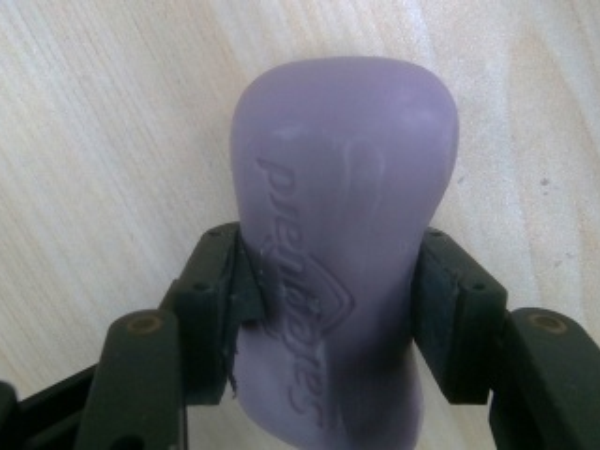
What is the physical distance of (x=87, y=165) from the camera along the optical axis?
4.86 inches

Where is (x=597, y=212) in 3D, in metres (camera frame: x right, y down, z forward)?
(0.084, -0.003, 0.118)

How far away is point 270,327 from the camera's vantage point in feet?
0.274

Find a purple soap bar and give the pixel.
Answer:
(342,225)

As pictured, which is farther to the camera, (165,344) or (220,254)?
(220,254)

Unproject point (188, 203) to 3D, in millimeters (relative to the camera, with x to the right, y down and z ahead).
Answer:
(-35, -7, 125)

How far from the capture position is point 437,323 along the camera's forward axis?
3.02 inches

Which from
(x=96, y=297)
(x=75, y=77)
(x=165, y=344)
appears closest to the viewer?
(x=165, y=344)

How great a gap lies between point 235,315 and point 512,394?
0.049 metres

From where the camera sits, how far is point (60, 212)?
0.129 metres

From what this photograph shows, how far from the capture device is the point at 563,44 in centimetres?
10.6

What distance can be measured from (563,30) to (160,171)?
0.115 m

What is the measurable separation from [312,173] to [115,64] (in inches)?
3.11

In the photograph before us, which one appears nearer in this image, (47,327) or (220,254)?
(220,254)

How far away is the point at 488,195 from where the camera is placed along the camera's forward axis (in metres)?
0.118

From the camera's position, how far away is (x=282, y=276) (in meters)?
0.080

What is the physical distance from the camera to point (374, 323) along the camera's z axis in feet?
0.266

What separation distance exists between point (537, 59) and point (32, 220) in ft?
0.514
